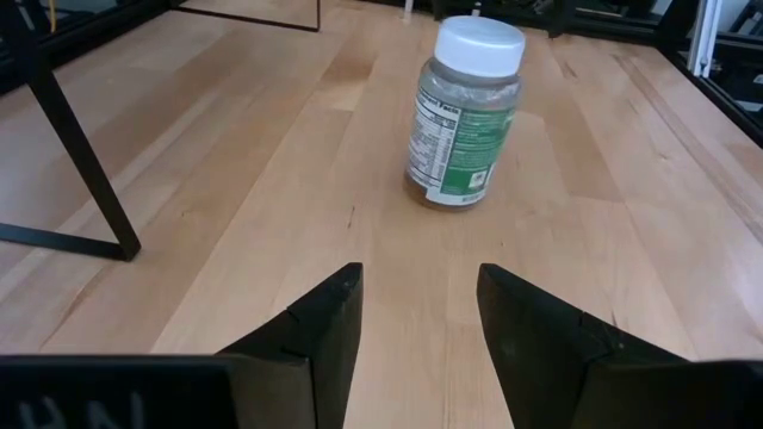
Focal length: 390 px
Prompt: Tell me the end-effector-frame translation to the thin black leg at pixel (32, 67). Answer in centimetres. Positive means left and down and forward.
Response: (14.1, -6.0, 5.6)

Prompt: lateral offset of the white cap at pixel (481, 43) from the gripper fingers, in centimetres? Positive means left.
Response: -4.0

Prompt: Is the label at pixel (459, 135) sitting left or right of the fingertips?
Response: right

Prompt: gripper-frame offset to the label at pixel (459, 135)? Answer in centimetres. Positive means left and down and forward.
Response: (-3.4, -2.4, 13.6)

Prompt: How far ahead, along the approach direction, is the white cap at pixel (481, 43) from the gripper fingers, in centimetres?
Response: 12.5

